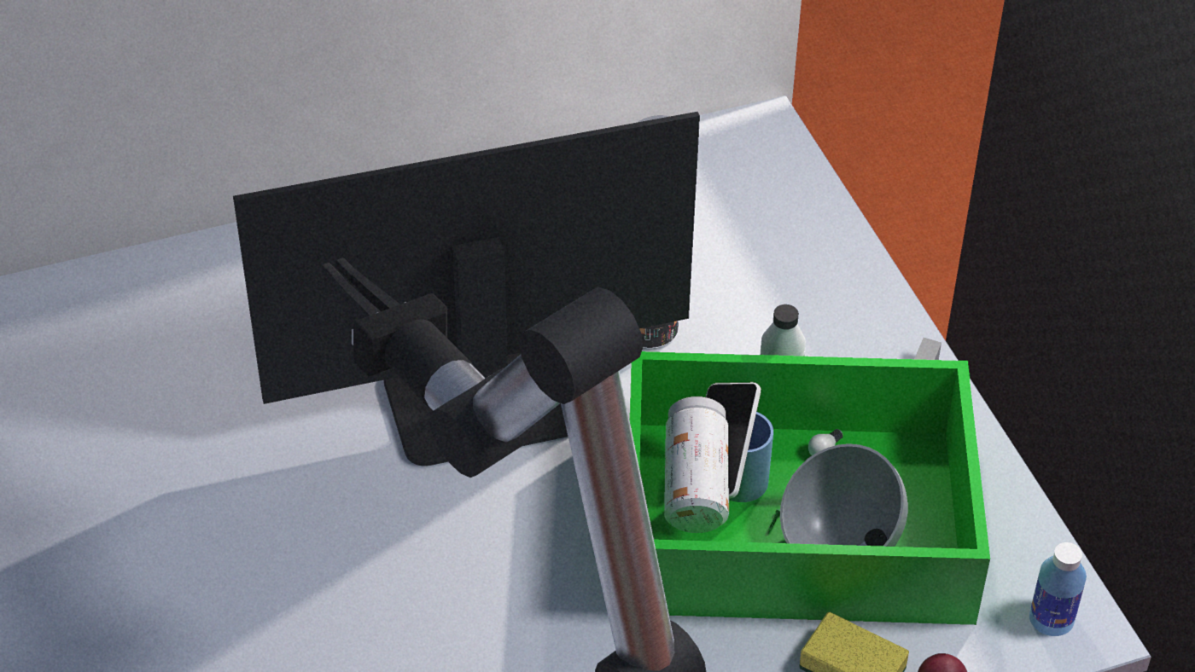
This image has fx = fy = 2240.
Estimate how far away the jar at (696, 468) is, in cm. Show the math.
Actual size ≈ 15.7 cm
Edges: (696, 396), (696, 532)
Size in pixels = 532 − 396 = 136 px
Distance = focal length × actual size / size in pixels = 2240 × 15.7 / 136 = 258.6 cm
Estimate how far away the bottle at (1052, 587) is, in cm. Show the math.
Actual size ≈ 5.1 cm
Edges: (1036, 583), (1082, 594)
Size in pixels = √((1082 − 1036)² + (594 − 583)²) = 47 px
Distance = focal length × actual size / size in pixels = 2240 × 5.1 / 47 = 243.1 cm
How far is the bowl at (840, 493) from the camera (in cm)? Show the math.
Actual size ≈ 14.1 cm
Edges: (784, 492), (906, 496)
Size in pixels = √((906 − 784)² + (496 − 492)²) = 122 px
Distance = focal length × actual size / size in pixels = 2240 × 14.1 / 122 = 258.9 cm
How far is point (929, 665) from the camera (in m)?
2.445
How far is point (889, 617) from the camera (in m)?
2.543
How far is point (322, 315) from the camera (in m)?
2.590
